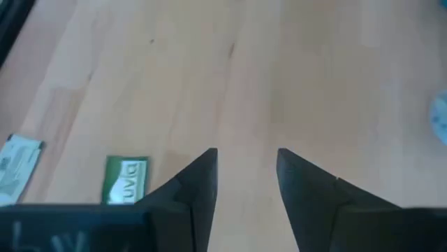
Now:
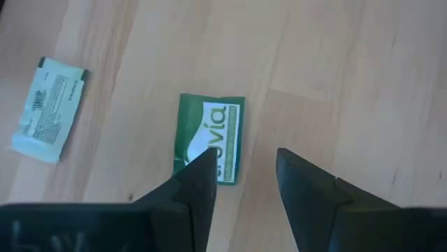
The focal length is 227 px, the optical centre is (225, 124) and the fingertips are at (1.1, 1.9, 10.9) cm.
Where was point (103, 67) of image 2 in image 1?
[56, 139]
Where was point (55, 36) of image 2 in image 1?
[23, 115]
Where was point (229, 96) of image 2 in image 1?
[140, 155]
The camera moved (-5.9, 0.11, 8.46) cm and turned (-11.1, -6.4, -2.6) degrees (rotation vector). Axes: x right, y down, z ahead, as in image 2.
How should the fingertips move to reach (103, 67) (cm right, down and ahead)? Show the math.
In image 1: (56, 139)
Lens distortion: small
Corrected for the turn = (56, 139) rotated by (11.1, 6.4, 2.6) degrees = (92, 89)
Disparity in y = 89 - 67 = 22 px
Pixels from centre = 89 - 124 = -35 px
Depth = (focal length * move down - pixels from centre * move ahead) / disparity = (227 * 0.11 - (-35) * 8.46) / 22 = (24.97 - (-296.1)) / 22 = 321.07 / 22 = 14.6 cm
Right of the camera = (x - centre x) * depth / focal length = (103 - 225) * 14.6 / 227 = -7.8 cm
Down from the camera = (y - centre y) * depth / focal length = (67 - 124) * 14.6 / 227 = -3.7 cm
From the fingertips = (right, down, depth) - fingertips = (-7.8, -3.7, 14.6) - (1.1, 1.9, 10.9) = (-8.9, -5.6, 3.7) cm
Is that point where the fingertips would close? no
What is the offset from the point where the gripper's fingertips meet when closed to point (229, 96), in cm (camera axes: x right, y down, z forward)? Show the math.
In image 1: (140, 155)
Lens distortion: small
Corrected for the turn = (140, 155) rotated by (11.1, 6.4, 2.6) degrees = (168, 107)
Disparity in x = 168 - 229 = -61 px
Pixels from centre = 168 - 225 = -57 px
Depth = (focal length * move right - pixels from centre * move ahead) / disparity = (227 * (-5.9) - (-57) * 8.46) / (-61) = (-1339.3 - (-482.22)) / (-61) = -857.08 / (-61) = 14.1 cm
Right of the camera = (x - centre x) * depth / focal length = (229 - 225) * 14.1 / 227 = 0.2 cm
Down from the camera = (y - centre y) * depth / focal length = (96 - 124) * 14.1 / 227 = -1.7 cm
From the fingertips = (right, down, depth) - fingertips = (0.2, -1.7, 14.1) - (1.1, 1.9, 10.9) = (-0.9, -3.6, 3.2) cm
Is that point where the fingertips would close? no
